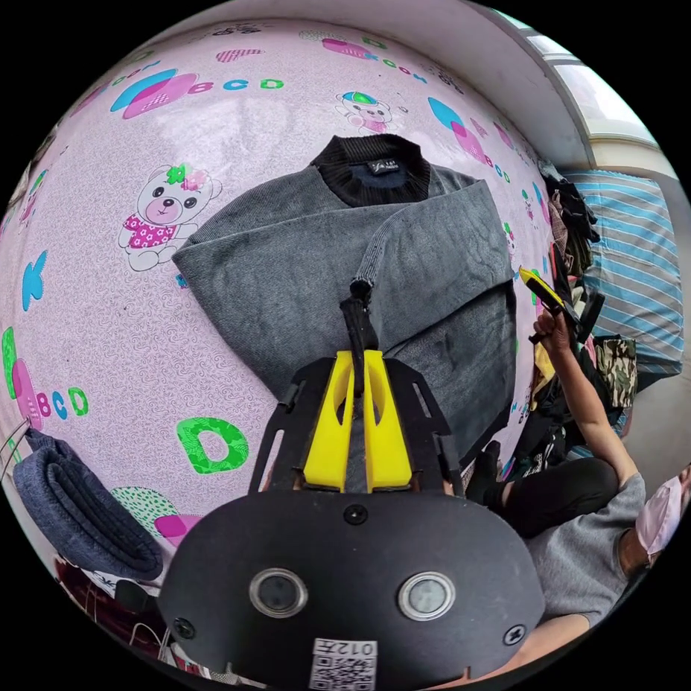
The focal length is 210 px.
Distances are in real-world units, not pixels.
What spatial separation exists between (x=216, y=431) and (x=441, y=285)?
44.2 centimetres

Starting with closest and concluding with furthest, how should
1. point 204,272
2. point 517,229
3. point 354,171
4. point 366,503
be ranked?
point 366,503 → point 204,272 → point 354,171 → point 517,229

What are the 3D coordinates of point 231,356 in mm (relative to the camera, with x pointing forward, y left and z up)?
(249, 148, -13)

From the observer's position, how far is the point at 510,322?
1.638 feet

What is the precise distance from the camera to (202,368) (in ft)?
0.772

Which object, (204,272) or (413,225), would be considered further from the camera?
(413,225)

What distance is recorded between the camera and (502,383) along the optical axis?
0.533m

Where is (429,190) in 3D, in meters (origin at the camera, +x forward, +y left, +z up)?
(0.331, -0.164, 0.309)

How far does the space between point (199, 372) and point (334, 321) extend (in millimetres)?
195

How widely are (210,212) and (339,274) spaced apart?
0.200 meters

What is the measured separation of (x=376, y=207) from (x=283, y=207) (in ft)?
0.454

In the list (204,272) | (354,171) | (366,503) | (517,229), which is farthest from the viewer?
(517,229)

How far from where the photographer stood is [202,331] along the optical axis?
0.231 meters

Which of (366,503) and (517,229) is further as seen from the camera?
(517,229)

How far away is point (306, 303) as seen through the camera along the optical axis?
260 mm

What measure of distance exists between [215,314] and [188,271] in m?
0.060

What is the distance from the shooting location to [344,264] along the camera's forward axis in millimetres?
276

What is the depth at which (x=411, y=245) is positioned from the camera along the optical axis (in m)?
0.318

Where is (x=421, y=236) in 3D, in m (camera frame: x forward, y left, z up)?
(0.326, -0.132, 0.193)

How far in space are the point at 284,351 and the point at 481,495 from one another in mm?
776

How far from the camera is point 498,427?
22.76 inches

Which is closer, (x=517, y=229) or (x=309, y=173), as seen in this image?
(x=309, y=173)

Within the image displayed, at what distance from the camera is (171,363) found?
217 mm
